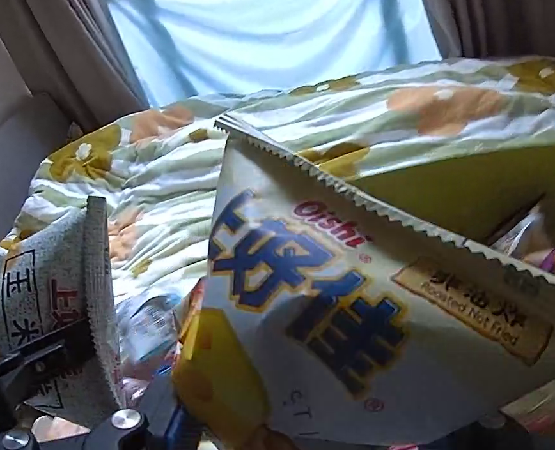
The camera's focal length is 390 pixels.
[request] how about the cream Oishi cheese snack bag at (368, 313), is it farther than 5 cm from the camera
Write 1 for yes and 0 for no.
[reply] 1
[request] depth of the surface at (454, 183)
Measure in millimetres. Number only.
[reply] 357
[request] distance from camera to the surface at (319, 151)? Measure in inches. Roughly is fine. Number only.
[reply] 38
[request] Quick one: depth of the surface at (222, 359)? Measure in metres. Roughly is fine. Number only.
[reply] 0.08
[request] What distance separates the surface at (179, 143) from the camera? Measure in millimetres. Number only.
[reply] 1242
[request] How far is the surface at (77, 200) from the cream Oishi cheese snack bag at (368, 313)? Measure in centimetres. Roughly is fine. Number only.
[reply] 134
